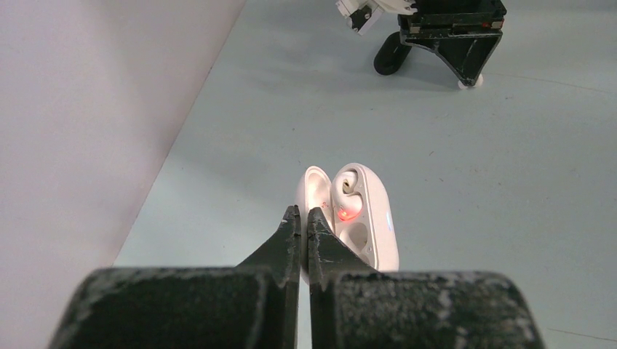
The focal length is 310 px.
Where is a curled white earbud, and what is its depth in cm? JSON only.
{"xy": [345, 200], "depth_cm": 15.2}
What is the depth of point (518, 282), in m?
0.324
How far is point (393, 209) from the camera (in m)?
0.399
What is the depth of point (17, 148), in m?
0.437
